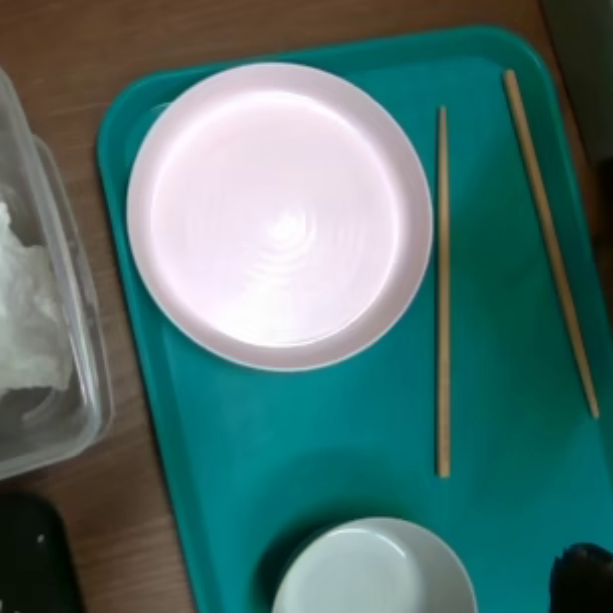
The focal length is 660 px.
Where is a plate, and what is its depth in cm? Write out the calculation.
Location: (278, 183)
Edges: (280, 65), (280, 370)
Span in pixels = 370 - 65 = 305 px
Actual span ≈ 18.6 cm
Distance = focal length × actual span / span in pixels = 660 × 18.6 / 305 = 40.2 cm
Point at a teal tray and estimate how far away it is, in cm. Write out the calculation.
Location: (296, 449)
Edges: (152, 418), (606, 318)
Span in pixels = √((606 - 152)² + (418 - 318)²) = 465 px
Actual span ≈ 30.9 cm
Distance = focal length × actual span / span in pixels = 660 × 30.9 / 465 = 43.9 cm
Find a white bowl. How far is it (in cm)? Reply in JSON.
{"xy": [376, 605], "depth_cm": 40.1}
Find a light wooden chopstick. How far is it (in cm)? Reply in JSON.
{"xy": [511, 77], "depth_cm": 44.2}
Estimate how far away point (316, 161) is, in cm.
41.4
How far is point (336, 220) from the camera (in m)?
0.414
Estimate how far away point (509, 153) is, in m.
0.441
